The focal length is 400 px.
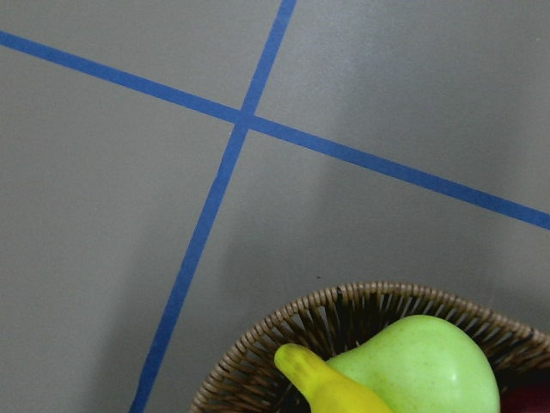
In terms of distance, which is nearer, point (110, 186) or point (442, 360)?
point (442, 360)

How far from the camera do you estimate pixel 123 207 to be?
267 millimetres

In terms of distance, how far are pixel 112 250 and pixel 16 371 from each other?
97 mm

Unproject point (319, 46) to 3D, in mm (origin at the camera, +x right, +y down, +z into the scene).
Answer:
(31, -111, 278)

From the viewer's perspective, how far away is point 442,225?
260 mm

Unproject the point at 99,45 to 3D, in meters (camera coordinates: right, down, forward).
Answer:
(-0.126, -0.114, 0.283)

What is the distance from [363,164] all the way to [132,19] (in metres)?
0.195

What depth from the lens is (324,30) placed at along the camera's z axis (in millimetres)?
280

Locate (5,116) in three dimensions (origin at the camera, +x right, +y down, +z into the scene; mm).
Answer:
(-189, -62, 277)

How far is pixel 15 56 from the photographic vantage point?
28.3 cm

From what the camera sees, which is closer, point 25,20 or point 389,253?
point 389,253

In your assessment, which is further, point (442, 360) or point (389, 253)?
point (389, 253)

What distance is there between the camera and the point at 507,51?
275mm

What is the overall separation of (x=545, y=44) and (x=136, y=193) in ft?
0.989

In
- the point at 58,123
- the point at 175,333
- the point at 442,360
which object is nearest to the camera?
the point at 442,360

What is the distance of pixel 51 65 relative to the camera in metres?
0.282

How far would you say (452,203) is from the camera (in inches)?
10.32

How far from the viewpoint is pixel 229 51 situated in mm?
280

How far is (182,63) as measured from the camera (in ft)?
0.917

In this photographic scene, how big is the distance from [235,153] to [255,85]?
0.050 m

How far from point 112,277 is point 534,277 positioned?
0.901 ft

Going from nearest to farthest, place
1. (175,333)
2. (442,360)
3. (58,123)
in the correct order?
1. (442,360)
2. (175,333)
3. (58,123)

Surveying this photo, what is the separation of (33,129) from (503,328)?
12.57 inches
